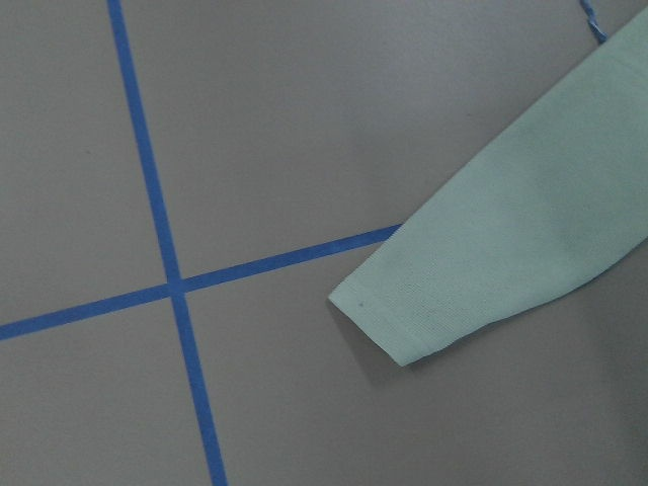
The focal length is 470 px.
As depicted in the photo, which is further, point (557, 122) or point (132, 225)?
point (557, 122)

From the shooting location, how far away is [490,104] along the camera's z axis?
391mm

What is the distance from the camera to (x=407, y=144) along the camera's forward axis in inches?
14.77

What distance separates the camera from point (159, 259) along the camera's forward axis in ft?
1.095

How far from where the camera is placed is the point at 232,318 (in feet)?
1.099

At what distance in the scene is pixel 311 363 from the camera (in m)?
0.338

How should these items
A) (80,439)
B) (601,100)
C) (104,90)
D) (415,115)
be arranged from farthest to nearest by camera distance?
(601,100) > (415,115) > (104,90) > (80,439)

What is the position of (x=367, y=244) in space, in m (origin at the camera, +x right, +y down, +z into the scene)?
(0.032, -0.001, 0.358)

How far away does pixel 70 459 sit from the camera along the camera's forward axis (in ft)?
1.004

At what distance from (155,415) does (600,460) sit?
0.331m

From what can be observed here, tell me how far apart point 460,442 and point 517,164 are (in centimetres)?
22.3

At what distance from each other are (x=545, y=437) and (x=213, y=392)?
24.9cm

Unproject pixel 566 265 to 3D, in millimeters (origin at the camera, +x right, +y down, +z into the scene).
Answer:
(192, 16, 374)

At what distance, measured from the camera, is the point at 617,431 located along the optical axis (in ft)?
1.189

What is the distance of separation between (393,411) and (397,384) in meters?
0.019

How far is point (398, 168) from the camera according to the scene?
0.371 meters

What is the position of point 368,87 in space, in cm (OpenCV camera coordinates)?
(3.5, -12.7, 37.8)

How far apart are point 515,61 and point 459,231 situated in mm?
162

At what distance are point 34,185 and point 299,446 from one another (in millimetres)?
260

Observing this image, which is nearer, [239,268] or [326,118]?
[239,268]

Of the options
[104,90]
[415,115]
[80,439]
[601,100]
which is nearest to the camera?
[80,439]

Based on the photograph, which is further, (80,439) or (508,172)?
(508,172)

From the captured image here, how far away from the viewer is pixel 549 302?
1.223 feet
